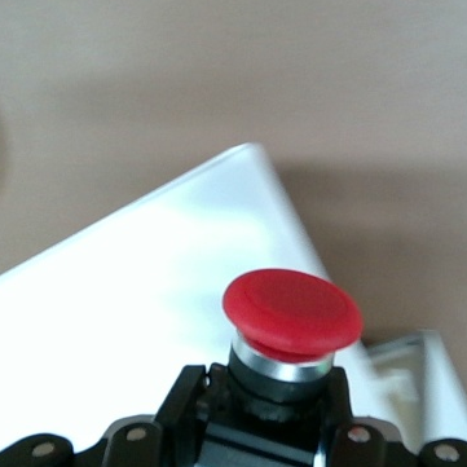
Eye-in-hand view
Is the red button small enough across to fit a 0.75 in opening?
no
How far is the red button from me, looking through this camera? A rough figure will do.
about 5 in
